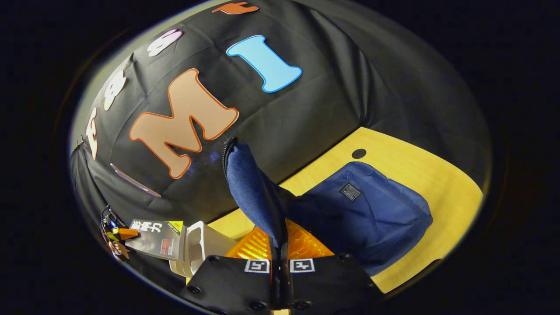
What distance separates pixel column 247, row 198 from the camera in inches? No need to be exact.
Approximately 4 inches.

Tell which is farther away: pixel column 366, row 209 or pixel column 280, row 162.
Pixel column 280, row 162.

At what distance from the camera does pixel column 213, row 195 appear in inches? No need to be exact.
Approximately 19 inches.

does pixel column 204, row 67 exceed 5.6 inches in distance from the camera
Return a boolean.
True

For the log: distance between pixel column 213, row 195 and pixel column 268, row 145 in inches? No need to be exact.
Approximately 13 inches.

